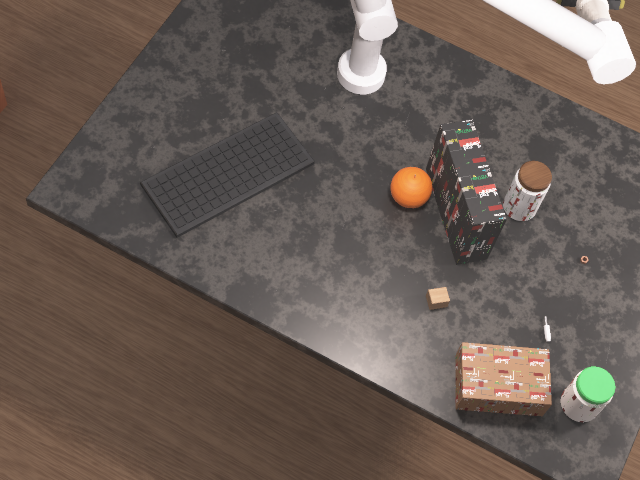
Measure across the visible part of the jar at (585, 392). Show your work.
Actual size: about 6.7 cm
Endpoints: (572, 380), (603, 408)
Apparent size = sqrt((603 - 572)^2 + (408 - 380)^2) = 42 px
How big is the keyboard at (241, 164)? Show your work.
Actual size: about 29.8 cm
Endpoints: (158, 210), (295, 136)
Apparent size = sqrt((295 - 158)^2 + (210 - 136)^2) = 156 px
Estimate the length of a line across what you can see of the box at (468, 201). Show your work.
Actual size: about 25.7 cm
Endpoints: (444, 124), (486, 258)
Apparent size = sqrt((486 - 444)^2 + (258 - 124)^2) = 140 px
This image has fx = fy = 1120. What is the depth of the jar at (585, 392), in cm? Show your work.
Distance = focal length * actual size / apparent size = 1120 * 6.7 / 42 = 178.7 cm
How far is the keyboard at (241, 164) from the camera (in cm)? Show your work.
Distance = focal length * actual size / apparent size = 1120 * 29.8 / 156 = 213.9 cm
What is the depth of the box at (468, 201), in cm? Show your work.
Distance = focal length * actual size / apparent size = 1120 * 25.7 / 140 = 205.6 cm
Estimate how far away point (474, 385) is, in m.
1.876
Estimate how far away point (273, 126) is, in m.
2.136
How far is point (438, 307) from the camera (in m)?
1.998
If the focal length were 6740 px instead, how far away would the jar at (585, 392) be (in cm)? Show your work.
Distance = focal length * actual size / apparent size = 6740 * 6.7 / 42 = 1075.2 cm
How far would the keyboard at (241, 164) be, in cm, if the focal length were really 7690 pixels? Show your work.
Distance = focal length * actual size / apparent size = 7690 * 29.8 / 156 = 1469.0 cm
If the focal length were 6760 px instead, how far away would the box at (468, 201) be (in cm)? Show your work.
Distance = focal length * actual size / apparent size = 6760 * 25.7 / 140 = 1240.9 cm
